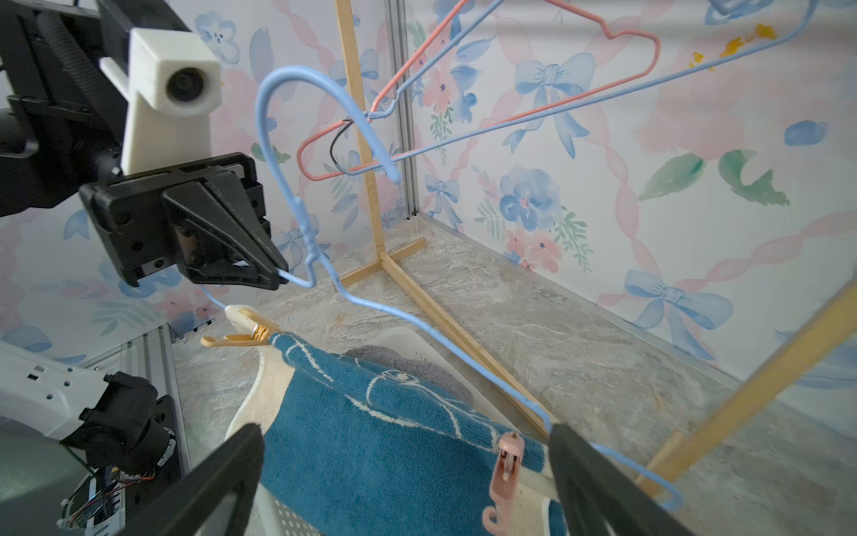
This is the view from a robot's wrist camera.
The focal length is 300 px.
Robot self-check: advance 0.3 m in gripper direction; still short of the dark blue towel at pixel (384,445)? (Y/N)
N
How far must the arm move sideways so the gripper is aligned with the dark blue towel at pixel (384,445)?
left 25 mm
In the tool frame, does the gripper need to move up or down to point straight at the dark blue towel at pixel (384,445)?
down
